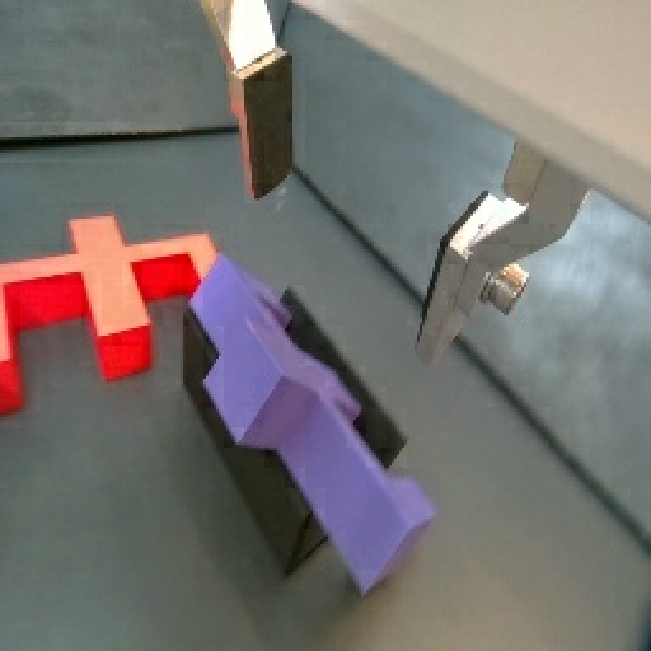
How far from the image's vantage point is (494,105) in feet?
0.22

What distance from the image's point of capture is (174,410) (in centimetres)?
25.5

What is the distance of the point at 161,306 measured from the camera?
0.31 m

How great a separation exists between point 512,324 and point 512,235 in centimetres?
28.7

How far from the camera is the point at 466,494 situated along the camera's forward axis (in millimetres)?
274

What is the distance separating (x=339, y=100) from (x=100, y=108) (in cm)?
27.1

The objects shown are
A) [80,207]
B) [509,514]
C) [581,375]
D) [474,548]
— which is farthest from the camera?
[80,207]

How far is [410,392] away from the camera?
319 mm

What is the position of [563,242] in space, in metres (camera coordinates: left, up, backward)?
(-0.220, 0.058, -0.354)

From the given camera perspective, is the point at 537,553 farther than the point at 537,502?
No

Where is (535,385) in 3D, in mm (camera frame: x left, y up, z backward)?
(-184, -36, -335)

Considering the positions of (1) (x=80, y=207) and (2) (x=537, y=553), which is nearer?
(2) (x=537, y=553)

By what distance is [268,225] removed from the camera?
413mm

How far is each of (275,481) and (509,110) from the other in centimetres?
16.4

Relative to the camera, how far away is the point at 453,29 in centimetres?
6.6

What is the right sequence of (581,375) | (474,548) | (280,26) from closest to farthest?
(474,548) < (581,375) < (280,26)

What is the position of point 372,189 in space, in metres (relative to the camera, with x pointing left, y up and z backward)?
(-0.061, 0.116, -0.444)

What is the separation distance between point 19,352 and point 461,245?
272mm

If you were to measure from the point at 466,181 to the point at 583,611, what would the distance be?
0.954 feet

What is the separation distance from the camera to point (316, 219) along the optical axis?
1.455ft

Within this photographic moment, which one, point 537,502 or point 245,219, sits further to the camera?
point 245,219

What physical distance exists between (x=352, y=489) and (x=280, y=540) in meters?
0.05

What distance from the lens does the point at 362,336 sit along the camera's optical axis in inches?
13.59
